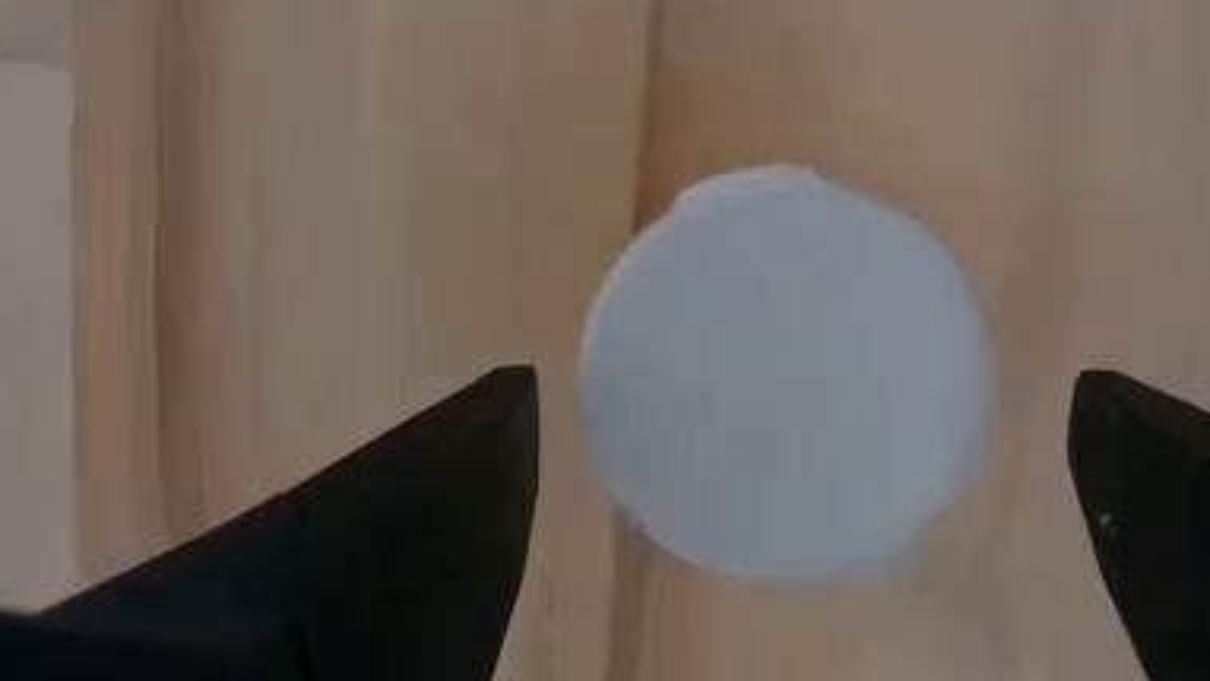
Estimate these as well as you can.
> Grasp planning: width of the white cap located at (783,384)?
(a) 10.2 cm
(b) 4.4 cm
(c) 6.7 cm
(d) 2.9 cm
(b) 4.4 cm
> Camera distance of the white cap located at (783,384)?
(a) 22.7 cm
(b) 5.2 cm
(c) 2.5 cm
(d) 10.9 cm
(d) 10.9 cm
